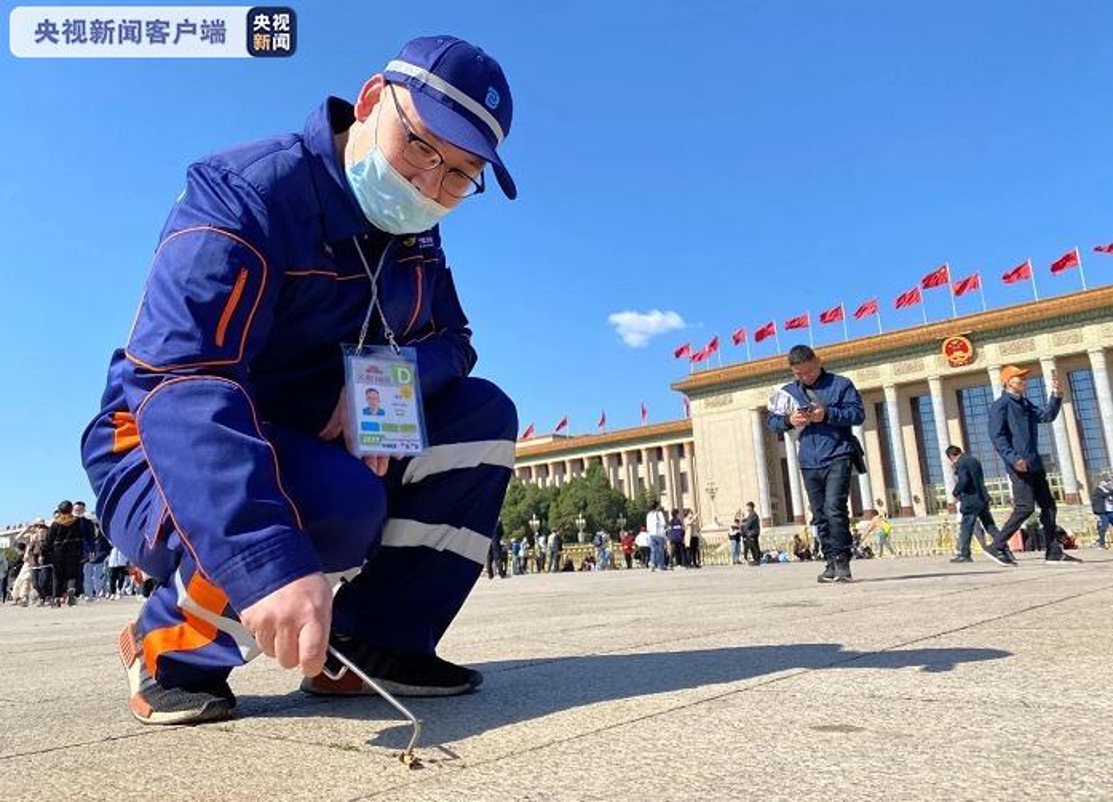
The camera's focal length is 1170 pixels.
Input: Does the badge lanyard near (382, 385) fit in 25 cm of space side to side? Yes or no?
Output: Yes
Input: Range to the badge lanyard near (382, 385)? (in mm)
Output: 1682 mm, roughly.
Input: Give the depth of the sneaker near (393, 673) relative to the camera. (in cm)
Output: I'd say 177.3 cm.
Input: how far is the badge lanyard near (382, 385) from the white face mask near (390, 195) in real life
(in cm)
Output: That's roughly 27.3 cm.
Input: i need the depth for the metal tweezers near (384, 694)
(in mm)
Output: About 1278 mm.
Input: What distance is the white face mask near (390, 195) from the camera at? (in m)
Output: About 1.679 m.
